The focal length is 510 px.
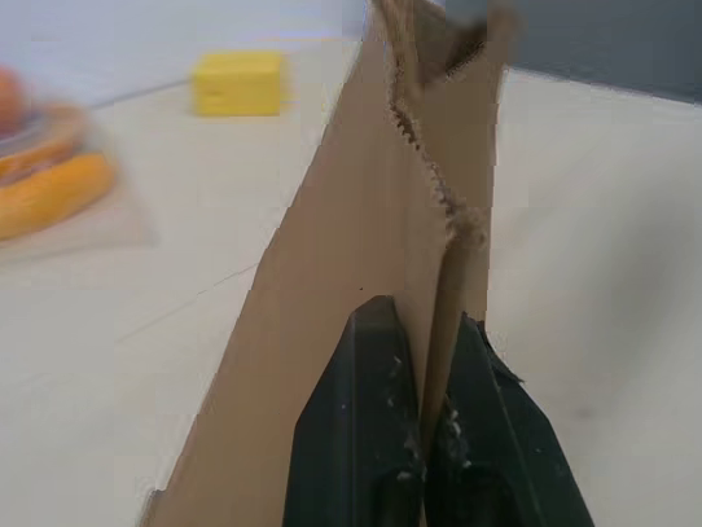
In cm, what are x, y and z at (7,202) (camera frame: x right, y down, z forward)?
(-24.7, -4.4, 36.8)

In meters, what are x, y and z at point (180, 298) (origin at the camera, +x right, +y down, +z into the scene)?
(-0.107, 0.022, 0.322)

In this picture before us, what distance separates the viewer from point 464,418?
0.200 feet

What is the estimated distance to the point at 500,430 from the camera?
0.060 metres

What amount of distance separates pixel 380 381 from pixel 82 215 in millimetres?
412

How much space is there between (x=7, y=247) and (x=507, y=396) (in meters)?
0.414

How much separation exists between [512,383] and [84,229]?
39.9cm

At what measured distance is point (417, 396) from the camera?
6.6 centimetres

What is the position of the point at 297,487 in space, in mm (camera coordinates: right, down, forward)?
(-6, 26, 59)

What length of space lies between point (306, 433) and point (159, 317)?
26.9 centimetres

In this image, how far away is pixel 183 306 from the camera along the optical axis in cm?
31.6

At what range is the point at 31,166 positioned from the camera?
386 millimetres

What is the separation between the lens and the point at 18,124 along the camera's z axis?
0.443m

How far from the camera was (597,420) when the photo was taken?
0.795ft

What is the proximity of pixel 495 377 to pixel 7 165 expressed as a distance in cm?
41.5

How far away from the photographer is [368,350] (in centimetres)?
6.9

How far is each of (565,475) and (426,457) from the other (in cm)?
1.6

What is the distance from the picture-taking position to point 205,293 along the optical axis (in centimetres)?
32.6
